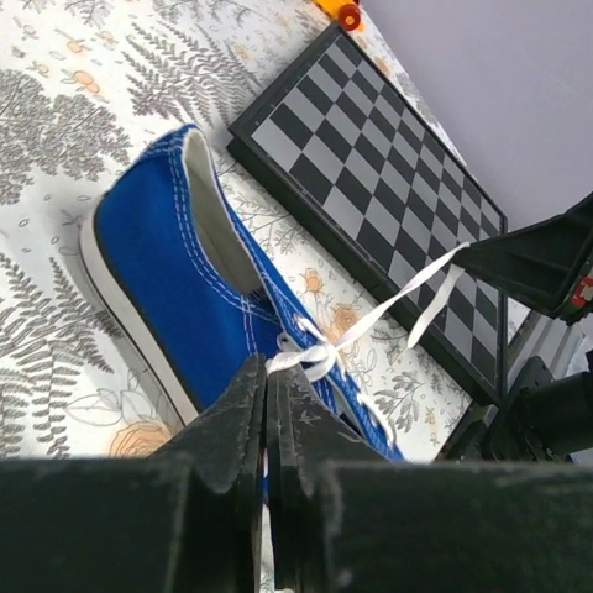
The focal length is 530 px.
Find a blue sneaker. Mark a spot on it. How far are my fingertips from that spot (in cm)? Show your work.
Where the fingertips would meet: at (274, 369), depth ≈ 14.9 cm
Blue sneaker: at (189, 284), depth ≈ 24.6 cm
Ahead = object depth - fingertip depth = 24.6 - 14.9 = 9.7 cm
Right of the fingertips ≈ -4.1 cm
Down from the fingertips ≈ -2.7 cm
Straight-line distance = √(ahead² + right² + down²) = √(9.7² + (-4.1)² + (-2.7)²) = 10.9 cm
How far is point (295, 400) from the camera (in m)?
0.107
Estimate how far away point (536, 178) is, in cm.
70.3
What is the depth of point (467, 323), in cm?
46.2
